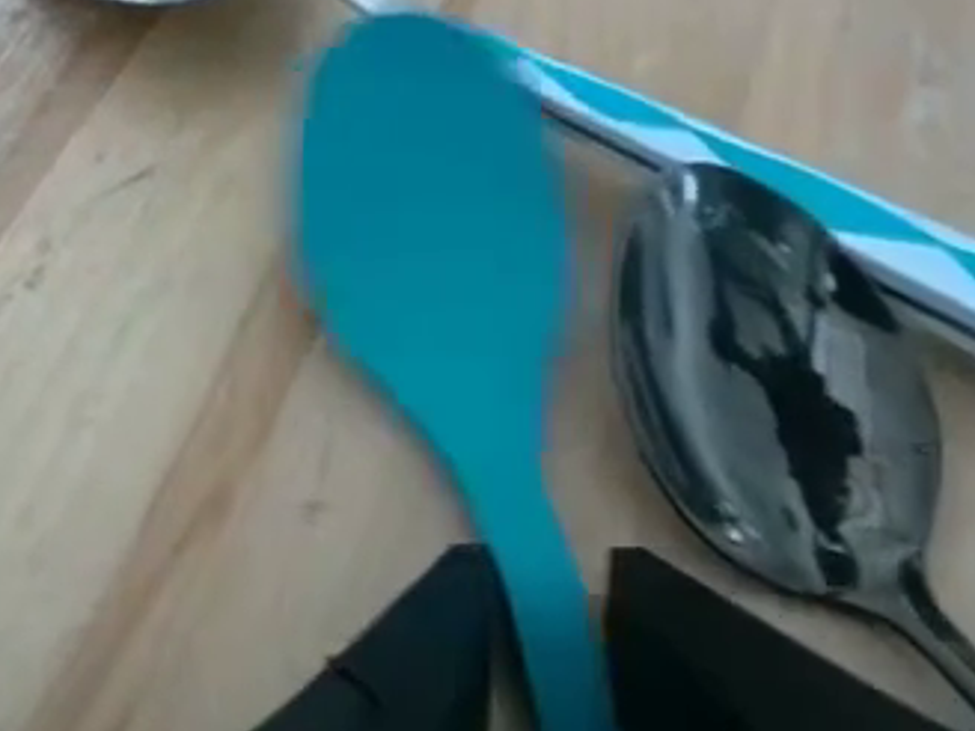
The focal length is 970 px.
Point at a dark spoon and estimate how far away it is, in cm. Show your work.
Pixel: (777, 417)
Opposite edges: (695, 531), (939, 444)
Span in pixels = √((939 - 695)² + (531 - 444)²) = 259 px
Physical span ≈ 2.5 cm
Distance from the camera = focal length · physical span / span in pixels = 970 · 2.5 / 259 = 9.4 cm
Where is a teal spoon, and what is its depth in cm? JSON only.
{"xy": [444, 209], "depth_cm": 10.3}
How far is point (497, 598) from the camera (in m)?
0.09
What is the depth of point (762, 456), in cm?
9.2
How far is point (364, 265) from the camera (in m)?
0.10
